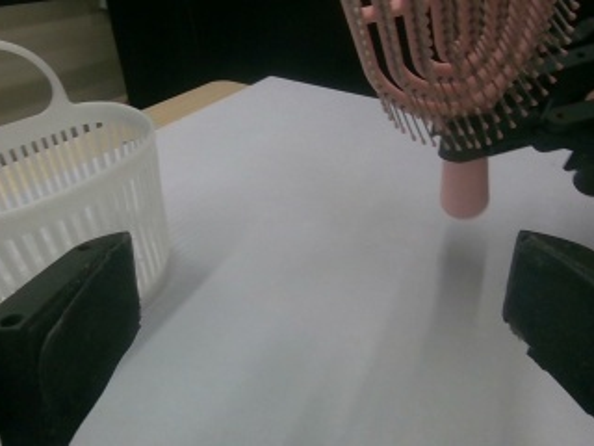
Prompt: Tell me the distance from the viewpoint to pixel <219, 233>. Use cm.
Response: 30.1

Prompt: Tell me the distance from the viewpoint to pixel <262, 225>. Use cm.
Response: 31.1

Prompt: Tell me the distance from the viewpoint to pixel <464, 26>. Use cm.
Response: 15.1

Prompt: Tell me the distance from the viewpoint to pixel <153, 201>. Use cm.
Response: 22.9

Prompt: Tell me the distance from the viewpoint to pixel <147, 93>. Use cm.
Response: 138.5

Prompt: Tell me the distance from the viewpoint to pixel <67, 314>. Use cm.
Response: 6.3

